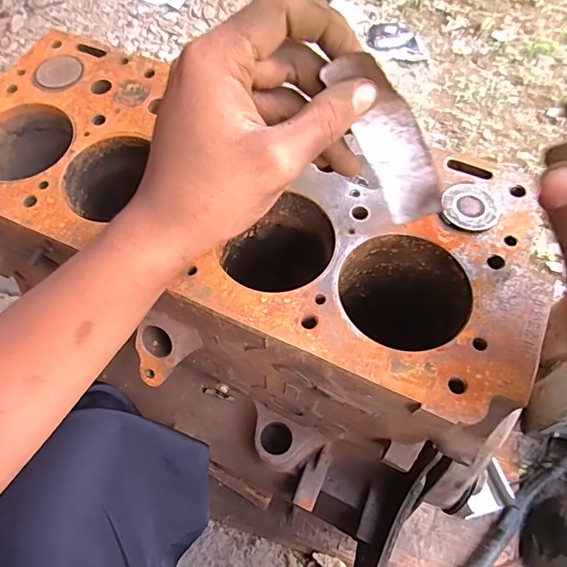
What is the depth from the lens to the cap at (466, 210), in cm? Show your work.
Edges: (441, 212), (500, 212)
Physical size parallel to the image plane ≈ 3.9 cm
Apparent size = 500 − 441 = 59 px
Focal length ≈ 440 px
Depth = focal length × physical size ÷ apparent size = 440 × 3.9 ÷ 59 = 29.1 cm
